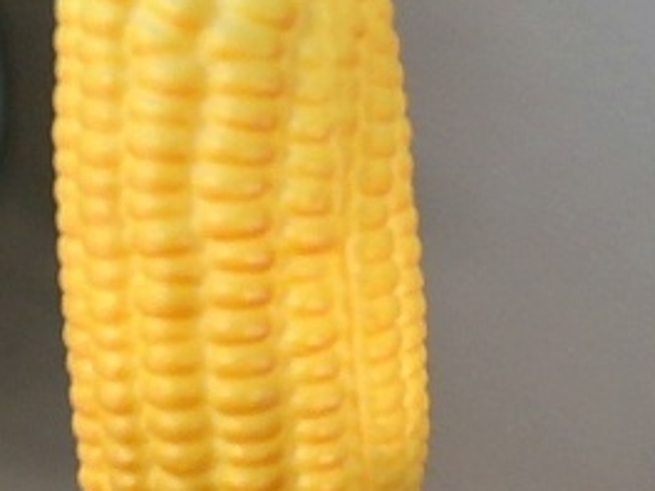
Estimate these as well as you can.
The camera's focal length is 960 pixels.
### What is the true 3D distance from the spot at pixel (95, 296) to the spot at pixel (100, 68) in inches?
1.1 inches

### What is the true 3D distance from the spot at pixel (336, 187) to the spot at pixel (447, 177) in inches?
10.6 inches

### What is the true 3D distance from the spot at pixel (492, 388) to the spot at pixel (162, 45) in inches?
12.6 inches

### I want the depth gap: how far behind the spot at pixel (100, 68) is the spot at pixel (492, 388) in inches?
11.6 inches

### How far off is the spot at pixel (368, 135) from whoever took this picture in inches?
4.6 inches

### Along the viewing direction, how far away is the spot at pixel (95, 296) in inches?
4.6 inches

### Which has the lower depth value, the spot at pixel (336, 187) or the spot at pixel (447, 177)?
the spot at pixel (336, 187)

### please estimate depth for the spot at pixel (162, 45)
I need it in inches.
4.1 inches

